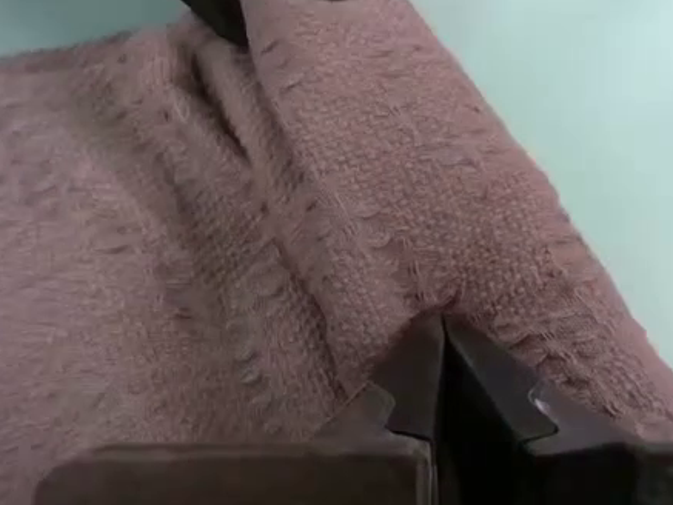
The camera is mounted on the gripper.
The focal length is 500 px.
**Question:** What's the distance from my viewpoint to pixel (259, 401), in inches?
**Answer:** 4.6in

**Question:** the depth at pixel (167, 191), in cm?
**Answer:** 13.4cm

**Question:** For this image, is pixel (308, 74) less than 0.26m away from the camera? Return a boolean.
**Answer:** True

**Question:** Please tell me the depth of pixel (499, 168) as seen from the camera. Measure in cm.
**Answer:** 10.7cm

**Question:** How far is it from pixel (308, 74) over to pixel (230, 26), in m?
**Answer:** 0.030m

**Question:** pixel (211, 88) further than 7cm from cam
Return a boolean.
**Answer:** True

